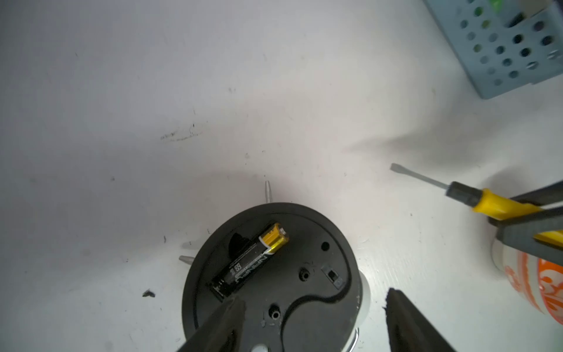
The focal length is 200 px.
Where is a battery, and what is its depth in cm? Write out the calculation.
Pixel: (231, 277)
Opposite edges: (214, 294), (283, 230)
Apparent span = sqrt((283 - 214)^2 + (294 - 230)^2) = 94 px
Actual span: about 6.1 cm
Depth = focal length * actual span / apparent span = 200 * 6.1 / 94 = 13.0 cm
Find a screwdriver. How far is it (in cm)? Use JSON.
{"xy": [497, 207], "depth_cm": 14.0}
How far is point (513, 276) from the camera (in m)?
0.201
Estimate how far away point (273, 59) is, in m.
0.204
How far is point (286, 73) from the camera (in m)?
0.206
